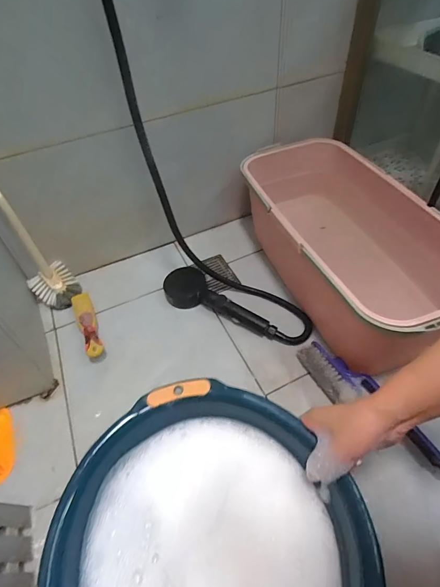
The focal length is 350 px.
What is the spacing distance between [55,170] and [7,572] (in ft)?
2.02

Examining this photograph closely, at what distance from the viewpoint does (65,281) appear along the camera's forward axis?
0.73 metres

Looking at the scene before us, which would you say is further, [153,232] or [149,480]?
[153,232]

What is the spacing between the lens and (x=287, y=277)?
0.72 m

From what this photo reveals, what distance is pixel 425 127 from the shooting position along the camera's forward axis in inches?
34.85

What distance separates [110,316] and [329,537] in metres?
0.51

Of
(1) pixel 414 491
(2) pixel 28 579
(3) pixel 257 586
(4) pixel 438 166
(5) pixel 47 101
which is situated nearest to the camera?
(3) pixel 257 586

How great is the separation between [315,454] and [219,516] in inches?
5.36

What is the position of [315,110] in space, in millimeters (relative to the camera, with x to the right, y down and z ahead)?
(225, -435, 785)

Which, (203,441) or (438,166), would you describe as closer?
(203,441)

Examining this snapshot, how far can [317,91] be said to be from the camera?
73.6 centimetres

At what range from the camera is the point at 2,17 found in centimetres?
49.0

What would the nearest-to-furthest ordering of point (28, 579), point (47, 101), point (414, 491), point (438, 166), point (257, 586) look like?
point (257, 586)
point (28, 579)
point (414, 491)
point (47, 101)
point (438, 166)

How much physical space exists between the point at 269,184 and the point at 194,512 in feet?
2.11

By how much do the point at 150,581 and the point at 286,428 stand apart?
0.704ft

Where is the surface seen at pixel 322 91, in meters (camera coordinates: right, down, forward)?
(0.230, -0.455, 0.743)

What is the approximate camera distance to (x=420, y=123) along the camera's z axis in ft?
2.87

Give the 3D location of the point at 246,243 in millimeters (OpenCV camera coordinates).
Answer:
(61, -124, 823)

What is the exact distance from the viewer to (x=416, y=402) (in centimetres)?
36.2

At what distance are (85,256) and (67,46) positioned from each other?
423mm

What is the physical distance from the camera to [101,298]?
2.714 ft

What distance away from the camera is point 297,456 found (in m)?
0.45

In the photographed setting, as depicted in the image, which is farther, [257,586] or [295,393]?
[295,393]
